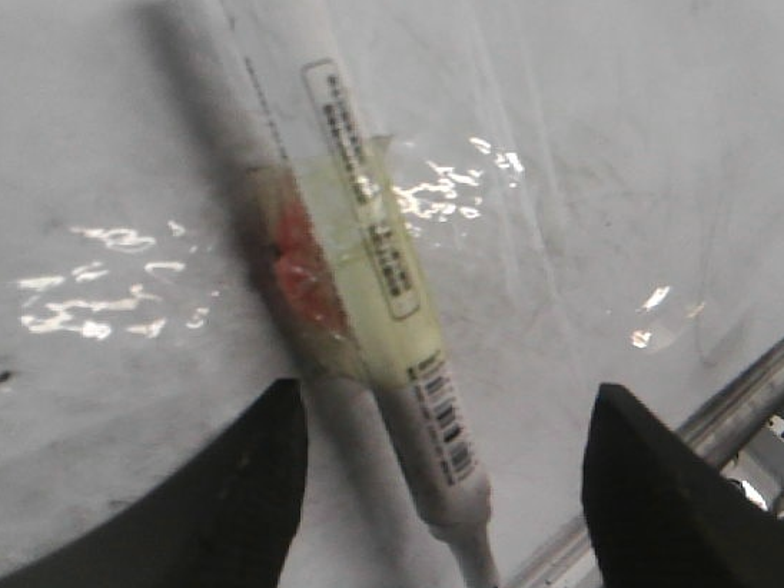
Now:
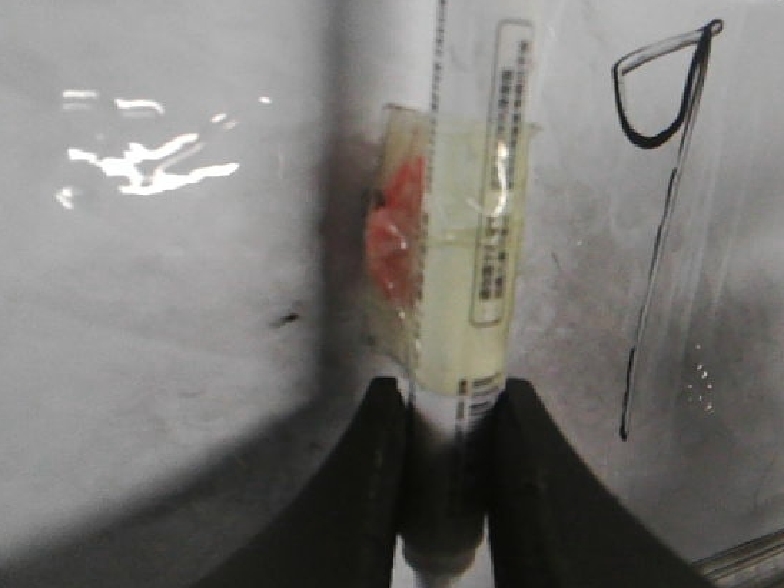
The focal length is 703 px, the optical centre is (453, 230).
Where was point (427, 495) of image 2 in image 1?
moved
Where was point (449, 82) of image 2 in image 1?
moved
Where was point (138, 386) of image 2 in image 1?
out of view
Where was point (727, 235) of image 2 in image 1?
[535, 104]
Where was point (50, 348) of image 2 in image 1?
out of view
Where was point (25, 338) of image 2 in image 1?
out of view
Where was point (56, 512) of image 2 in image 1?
out of view
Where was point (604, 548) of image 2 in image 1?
on the gripper
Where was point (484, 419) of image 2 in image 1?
on the gripper
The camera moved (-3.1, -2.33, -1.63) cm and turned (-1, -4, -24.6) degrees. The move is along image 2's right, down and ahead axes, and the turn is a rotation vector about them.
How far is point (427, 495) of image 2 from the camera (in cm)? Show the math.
In image 1: it moved, so can't triangulate
Depth ≈ 10.7 cm
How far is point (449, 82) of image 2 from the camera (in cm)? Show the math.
In image 1: it moved, so can't triangulate
Depth ≈ 9.8 cm
